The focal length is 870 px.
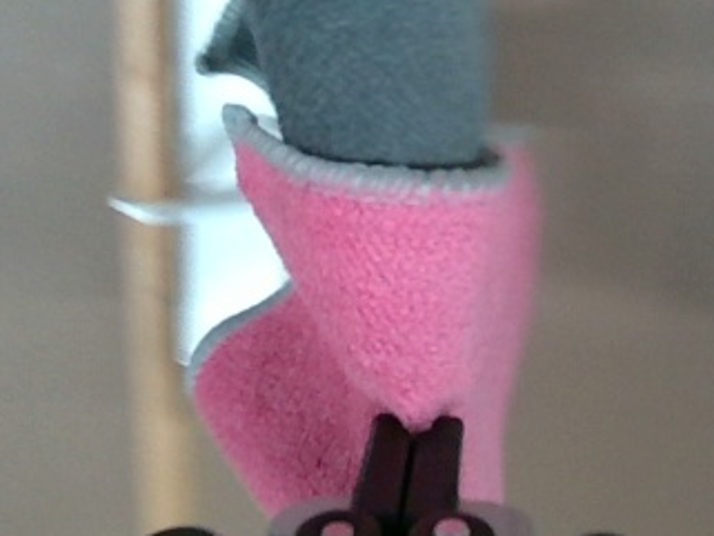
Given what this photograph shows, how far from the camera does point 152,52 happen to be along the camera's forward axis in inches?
9.56

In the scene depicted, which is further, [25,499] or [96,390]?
[25,499]

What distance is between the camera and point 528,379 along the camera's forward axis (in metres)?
0.412

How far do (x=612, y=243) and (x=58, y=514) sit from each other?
311mm

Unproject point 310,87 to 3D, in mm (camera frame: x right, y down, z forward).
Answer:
(-8, -33, 157)

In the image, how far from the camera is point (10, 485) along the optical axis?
1.546 ft

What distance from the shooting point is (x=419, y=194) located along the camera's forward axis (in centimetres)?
15.0

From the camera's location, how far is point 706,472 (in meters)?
0.417

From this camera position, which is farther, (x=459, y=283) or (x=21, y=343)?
(x=21, y=343)

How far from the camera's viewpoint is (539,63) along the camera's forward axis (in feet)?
1.170

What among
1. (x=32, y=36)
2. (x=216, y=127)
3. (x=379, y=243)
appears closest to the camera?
(x=379, y=243)

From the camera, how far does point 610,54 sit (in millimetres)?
351

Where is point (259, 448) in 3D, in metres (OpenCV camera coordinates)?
(-0.019, 0.036, 0.183)

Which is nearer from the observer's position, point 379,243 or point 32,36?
point 379,243

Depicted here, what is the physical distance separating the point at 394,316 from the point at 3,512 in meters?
0.388

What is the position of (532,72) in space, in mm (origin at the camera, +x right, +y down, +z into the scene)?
(75, -84, 358)

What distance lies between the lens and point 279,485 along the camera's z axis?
0.596ft

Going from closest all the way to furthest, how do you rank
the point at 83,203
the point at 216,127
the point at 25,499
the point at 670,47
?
the point at 216,127, the point at 670,47, the point at 83,203, the point at 25,499

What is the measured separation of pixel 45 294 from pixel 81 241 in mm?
34

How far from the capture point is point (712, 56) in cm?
34.5

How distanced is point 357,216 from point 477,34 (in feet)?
0.139

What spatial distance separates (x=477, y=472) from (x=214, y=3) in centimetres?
24.7
